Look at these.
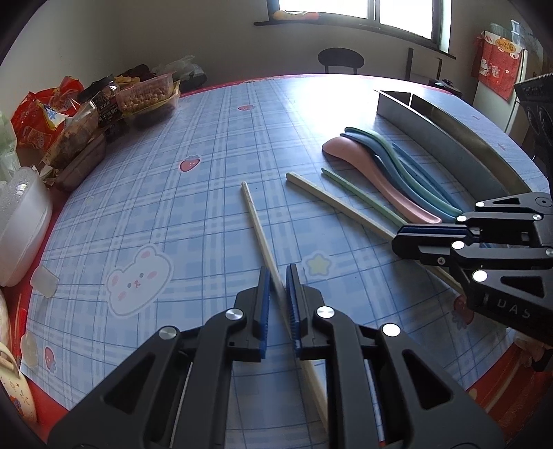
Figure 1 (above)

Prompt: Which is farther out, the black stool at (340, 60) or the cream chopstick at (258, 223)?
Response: black stool

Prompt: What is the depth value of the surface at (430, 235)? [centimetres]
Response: 10.5

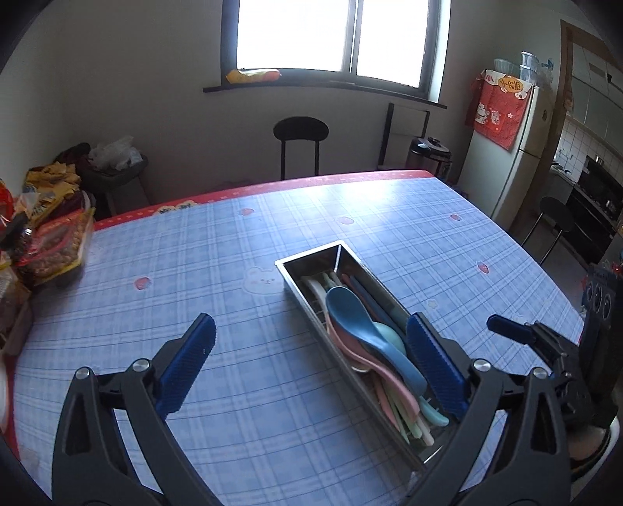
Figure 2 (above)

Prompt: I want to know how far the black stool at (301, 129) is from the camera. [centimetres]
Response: 97.2

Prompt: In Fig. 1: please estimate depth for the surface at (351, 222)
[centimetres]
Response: 15.3

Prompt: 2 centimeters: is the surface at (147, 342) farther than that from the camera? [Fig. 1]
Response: Yes.

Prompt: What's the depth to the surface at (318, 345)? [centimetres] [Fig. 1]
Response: 6.7

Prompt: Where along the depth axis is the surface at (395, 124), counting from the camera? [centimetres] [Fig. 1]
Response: 25.3

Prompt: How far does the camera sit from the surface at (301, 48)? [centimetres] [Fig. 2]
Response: 95.0

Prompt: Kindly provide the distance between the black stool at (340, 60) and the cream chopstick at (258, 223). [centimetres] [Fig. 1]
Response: 114.1

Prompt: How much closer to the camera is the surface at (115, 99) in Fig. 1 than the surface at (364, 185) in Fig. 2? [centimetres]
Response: 26.7

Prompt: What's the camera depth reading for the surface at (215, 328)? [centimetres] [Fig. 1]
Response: 6.9

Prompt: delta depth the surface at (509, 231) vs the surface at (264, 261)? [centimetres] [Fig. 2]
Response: 126.7

